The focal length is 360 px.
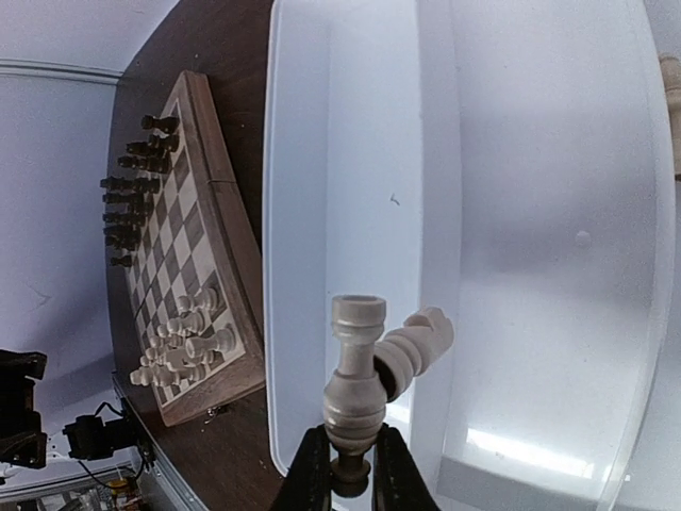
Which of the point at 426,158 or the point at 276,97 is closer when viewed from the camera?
the point at 426,158

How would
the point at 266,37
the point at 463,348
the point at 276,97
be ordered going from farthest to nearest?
the point at 266,37, the point at 276,97, the point at 463,348

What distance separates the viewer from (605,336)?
103mm

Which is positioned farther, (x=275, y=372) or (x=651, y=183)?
(x=275, y=372)

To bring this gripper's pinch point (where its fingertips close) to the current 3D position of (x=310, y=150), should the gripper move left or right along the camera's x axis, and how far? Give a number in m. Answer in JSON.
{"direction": "left", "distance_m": 0.020}

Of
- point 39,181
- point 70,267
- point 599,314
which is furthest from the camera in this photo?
point 70,267

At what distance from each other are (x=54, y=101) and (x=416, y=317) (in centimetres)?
91.2

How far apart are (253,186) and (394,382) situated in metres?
0.194

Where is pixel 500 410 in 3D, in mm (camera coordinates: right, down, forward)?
(64, 66, 131)

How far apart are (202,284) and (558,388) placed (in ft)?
0.781

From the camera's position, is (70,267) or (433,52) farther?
(70,267)

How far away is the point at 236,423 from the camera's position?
28.9cm

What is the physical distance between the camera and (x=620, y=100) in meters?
0.094

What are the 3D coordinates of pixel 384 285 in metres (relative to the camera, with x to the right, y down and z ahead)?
(0.019, 0.016, 0.171)

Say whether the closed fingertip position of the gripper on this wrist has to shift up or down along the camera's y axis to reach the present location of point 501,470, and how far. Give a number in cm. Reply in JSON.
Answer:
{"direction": "down", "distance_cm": 4.1}

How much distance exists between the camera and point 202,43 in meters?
0.316

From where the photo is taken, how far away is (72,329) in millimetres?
665

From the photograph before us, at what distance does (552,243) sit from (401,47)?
0.377 ft

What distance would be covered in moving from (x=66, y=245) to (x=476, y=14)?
2.857ft

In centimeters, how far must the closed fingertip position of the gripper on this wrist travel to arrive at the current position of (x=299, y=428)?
11.0

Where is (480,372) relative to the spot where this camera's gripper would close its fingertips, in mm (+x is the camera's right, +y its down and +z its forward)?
(54, -5, 46)

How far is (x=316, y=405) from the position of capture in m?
0.197

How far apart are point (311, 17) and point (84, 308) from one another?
82.6cm

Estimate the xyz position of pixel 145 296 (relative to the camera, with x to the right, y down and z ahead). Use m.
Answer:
(-0.231, 0.051, 0.371)

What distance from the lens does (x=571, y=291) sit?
11.2 centimetres

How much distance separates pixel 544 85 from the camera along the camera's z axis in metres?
0.113

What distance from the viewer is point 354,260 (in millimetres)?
183
